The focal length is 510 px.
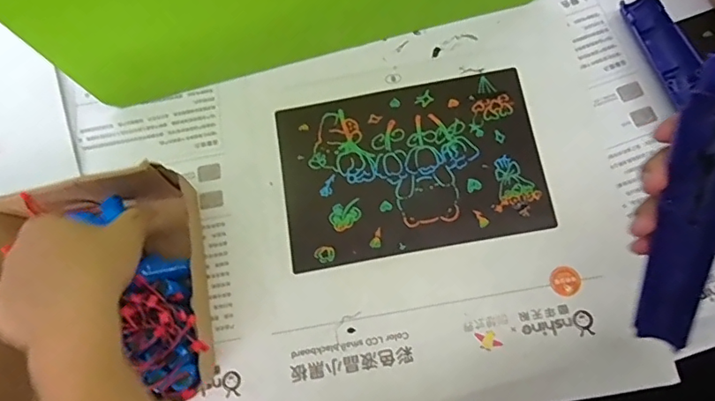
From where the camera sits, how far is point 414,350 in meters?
0.380

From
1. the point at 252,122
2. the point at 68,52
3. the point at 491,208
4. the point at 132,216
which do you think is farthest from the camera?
the point at 68,52

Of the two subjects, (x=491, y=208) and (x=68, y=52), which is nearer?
(x=491, y=208)

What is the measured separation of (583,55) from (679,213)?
200mm

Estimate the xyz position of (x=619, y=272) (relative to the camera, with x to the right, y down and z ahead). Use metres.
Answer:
(0.198, 0.055, 0.372)

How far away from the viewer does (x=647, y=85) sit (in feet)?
1.359

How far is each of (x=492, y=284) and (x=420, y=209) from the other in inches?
3.23

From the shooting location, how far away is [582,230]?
1.285 feet

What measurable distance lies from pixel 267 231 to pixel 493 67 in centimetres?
24.0

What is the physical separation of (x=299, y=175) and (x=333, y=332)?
134 mm

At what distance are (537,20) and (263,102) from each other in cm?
25.2

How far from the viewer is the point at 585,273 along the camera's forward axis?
38.0 cm

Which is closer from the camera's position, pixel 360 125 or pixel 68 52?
pixel 360 125

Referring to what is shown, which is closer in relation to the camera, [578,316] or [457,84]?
[578,316]

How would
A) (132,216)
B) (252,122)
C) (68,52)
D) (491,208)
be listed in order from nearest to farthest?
1. (132,216)
2. (491,208)
3. (252,122)
4. (68,52)

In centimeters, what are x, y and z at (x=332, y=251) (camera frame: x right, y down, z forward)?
(-2.0, 4.2, 41.3)

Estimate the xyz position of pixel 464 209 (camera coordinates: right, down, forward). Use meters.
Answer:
(0.088, 0.007, 0.408)

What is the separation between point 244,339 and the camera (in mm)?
404

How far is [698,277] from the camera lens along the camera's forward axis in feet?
0.935

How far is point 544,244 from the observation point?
39.0 cm

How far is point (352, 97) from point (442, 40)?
9.6cm

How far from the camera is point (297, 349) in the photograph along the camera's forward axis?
393 millimetres

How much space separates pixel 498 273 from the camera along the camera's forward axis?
0.388m
